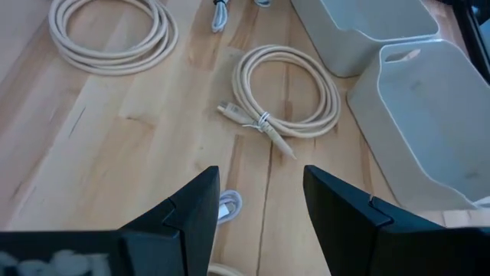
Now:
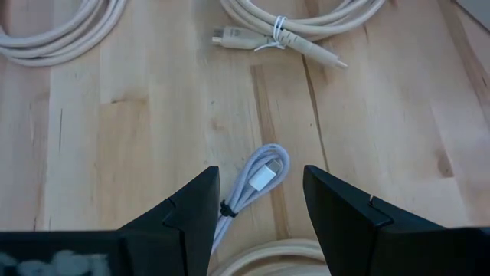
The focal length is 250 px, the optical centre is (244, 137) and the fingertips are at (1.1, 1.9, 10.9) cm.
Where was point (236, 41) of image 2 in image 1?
[233, 114]
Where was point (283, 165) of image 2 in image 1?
[236, 208]
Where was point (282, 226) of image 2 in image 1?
[218, 254]
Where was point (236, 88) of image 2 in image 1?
[221, 145]
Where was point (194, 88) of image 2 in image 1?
[192, 133]
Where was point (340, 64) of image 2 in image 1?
[292, 157]
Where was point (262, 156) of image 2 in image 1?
[224, 197]
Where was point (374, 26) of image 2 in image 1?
[320, 141]
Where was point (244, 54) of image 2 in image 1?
[235, 125]
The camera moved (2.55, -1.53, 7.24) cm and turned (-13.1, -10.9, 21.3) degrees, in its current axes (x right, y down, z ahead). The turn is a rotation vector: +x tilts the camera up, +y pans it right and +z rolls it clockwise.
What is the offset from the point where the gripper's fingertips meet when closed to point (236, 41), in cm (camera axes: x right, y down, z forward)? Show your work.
Same point in image 1: (233, 114)
Lens distortion: small
Without the rotation = (233, 114) rotated by (13.1, 10.9, -21.3) degrees = (261, 52)
Shift in x = 261 − 236 = 25 px
Pixels from centre = 261 − 244 = 17 px
Depth = (focal length × move right − pixels from centre × move ahead) ÷ shift = (250 × 2.55 − 17 × 7.24) ÷ 25 = (637.5 − 123.08) ÷ 25 = 514.42 ÷ 25 = 20.6 cm
Right of the camera = (x − centre x) × depth ÷ focal length = (236 − 244) × 20.6 ÷ 250 = -0.7 cm
Down from the camera = (y − centre y) × depth ÷ focal length = (41 − 137) × 20.6 ÷ 250 = -7.9 cm
Offset = (right, down, depth) − fingertips = (-0.7, -7.9, 20.6) − (1.1, 1.9, 10.9) = (-1.8, -9.8, 9.7) cm
If I closed now, would that point be between the fingertips? no
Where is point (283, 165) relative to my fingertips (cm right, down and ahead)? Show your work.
Same point in image 1: (236, 208)
Lens distortion: small
Without the rotation = (236, 208) rotated by (13.1, 10.9, -21.3) degrees = (298, 140)
Shift in y = 140 − 165 = -25 px
Pixels from centre = 140 − 137 = 3 px
Depth = (focal length × move down − pixels from centre × move ahead) ÷ shift = (250 × (-1.53) − 3 × 7.24) ÷ (-25) = (-382.5 − 21.72) ÷ (-25) = -404.22 ÷ (-25) = 16.2 cm
Right of the camera = (x − centre x) × depth ÷ focal length = (283 − 244) × 16.2 ÷ 250 = 2.5 cm
Down from the camera = (y − centre y) × depth ÷ focal length = (165 − 137) × 16.2 ÷ 250 = 1.8 cm
Offset = (right, down, depth) − fingertips = (2.5, 1.8, 16.2) − (1.1, 1.9, 10.9) = (1.4, -0.1, 5.3) cm
If I closed now, would that point be between the fingertips? no
